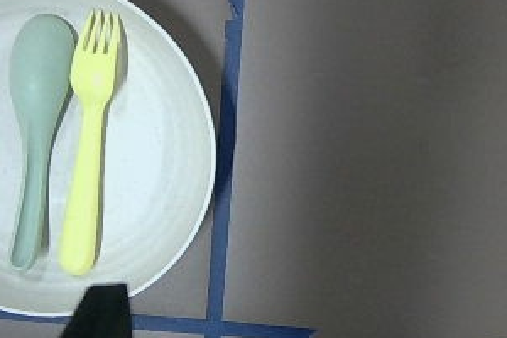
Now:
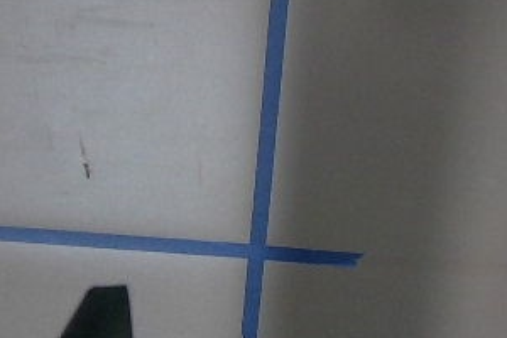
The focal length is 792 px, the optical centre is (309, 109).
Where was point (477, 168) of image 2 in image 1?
[422, 244]
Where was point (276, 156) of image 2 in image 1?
[229, 233]
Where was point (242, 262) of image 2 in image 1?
out of view
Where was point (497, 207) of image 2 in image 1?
[444, 282]
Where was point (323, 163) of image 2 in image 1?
[275, 239]
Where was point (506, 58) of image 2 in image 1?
[443, 138]
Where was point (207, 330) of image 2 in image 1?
out of view
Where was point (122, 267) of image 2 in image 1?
out of view
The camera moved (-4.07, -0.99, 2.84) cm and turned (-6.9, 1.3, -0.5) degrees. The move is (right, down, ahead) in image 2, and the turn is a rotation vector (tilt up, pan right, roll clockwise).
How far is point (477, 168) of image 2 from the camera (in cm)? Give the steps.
Match in image 1: (422, 244)
Lens distortion: small
Without the rotation = (422, 244) rotated by (6.9, -1.3, 0.5) degrees = (402, 148)
Parallax in x = 402 - 477 = -75 px
Pixels from centre = 402 - 309 = 93 px
Depth = (focal length * move right - pixels from centre * move ahead) / parallax = (792 * (-4.07) - 93 * 2.84) / (-75) = (-3223.44 - 264.12) / (-75) = -3487.56 / (-75) = 46.5 cm
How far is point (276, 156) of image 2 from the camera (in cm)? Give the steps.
Match in image 1: (229, 233)
Lens distortion: small
Without the rotation = (229, 233) rotated by (6.9, -1.3, 0.5) degrees = (211, 136)
Parallax in x = 211 - 276 = -65 px
Pixels from centre = 211 - 309 = -98 px
Depth = (focal length * move right - pixels from centre * move ahead) / parallax = (792 * (-4.07) - (-98) * 2.84) / (-65) = (-3223.44 - (-278.32)) / (-65) = -2945.12 / (-65) = 45.3 cm
